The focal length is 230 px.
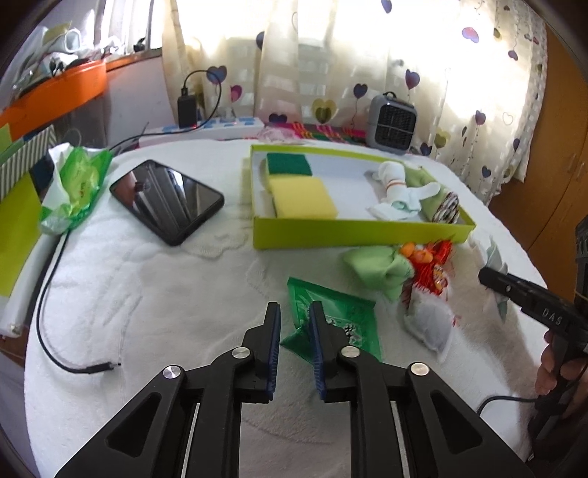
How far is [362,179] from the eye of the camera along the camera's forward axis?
11.84 inches

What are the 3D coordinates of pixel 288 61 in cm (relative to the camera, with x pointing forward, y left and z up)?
(36.5, 1.0, 40.7)

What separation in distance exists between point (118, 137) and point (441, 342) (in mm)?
698

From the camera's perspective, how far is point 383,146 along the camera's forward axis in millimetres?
442

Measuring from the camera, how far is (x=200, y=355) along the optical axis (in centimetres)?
12.6

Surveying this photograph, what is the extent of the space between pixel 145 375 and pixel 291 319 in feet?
0.362

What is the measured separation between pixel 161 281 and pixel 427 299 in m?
0.215

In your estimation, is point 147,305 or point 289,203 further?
point 289,203

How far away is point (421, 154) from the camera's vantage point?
584mm

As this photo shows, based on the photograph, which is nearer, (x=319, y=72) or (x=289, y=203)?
(x=289, y=203)

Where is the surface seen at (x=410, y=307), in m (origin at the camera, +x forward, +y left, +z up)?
(0.163, -0.095, -0.047)

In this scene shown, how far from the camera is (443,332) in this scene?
0.143 meters

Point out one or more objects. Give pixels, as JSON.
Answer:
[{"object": "green packet", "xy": [331, 313]}]

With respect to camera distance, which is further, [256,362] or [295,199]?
[295,199]

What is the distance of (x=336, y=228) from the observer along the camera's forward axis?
185 millimetres

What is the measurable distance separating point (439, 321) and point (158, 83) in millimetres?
626

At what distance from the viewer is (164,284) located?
0.156 metres

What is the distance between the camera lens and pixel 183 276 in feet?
0.540
